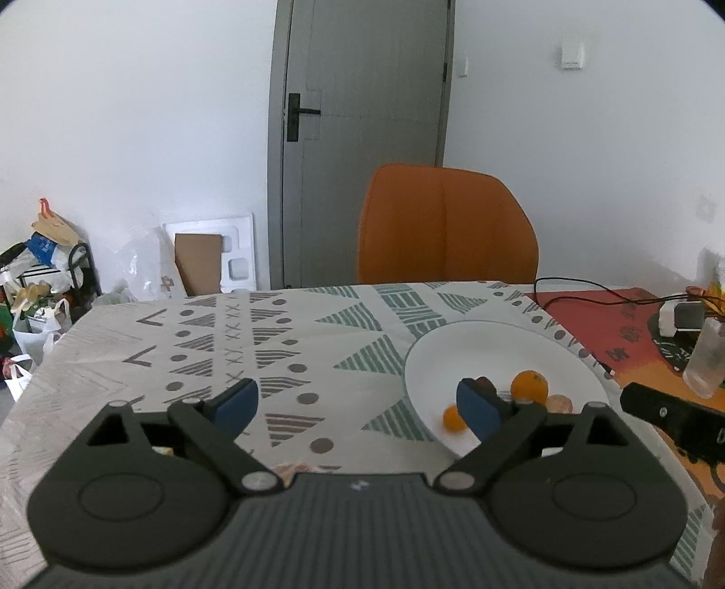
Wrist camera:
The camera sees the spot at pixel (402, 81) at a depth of one hundred forty-two centimetres.
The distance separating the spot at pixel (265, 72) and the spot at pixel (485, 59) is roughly one hundred centimetres.
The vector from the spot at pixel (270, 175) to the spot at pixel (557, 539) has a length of one hundred sixty-six centimetres.
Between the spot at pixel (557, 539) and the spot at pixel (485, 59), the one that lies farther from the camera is the spot at pixel (485, 59).
